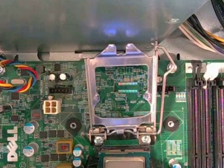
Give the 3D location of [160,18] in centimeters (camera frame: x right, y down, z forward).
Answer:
(2.2, -2.9, 9.3)

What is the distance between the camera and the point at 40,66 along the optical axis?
0.16m

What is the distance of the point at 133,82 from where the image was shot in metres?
0.16

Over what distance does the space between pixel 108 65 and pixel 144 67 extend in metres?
0.04

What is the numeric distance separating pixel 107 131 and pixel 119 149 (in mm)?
16

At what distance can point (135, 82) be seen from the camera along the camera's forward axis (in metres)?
0.16

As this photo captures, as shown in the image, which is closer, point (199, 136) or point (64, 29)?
point (64, 29)

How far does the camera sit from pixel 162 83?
6.19 inches

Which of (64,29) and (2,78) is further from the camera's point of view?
(2,78)

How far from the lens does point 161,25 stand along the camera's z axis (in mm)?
104

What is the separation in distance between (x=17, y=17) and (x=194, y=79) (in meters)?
0.13

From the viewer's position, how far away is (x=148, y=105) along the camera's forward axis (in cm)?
16.4

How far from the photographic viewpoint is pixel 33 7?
80 mm

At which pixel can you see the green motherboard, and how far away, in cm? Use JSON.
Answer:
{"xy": [18, 114], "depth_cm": 16.1}

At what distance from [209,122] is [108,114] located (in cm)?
7.7

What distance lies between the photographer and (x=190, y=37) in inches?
6.32

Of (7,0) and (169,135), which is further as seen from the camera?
(169,135)

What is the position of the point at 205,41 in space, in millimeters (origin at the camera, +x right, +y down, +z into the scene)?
(70, -32, 156)
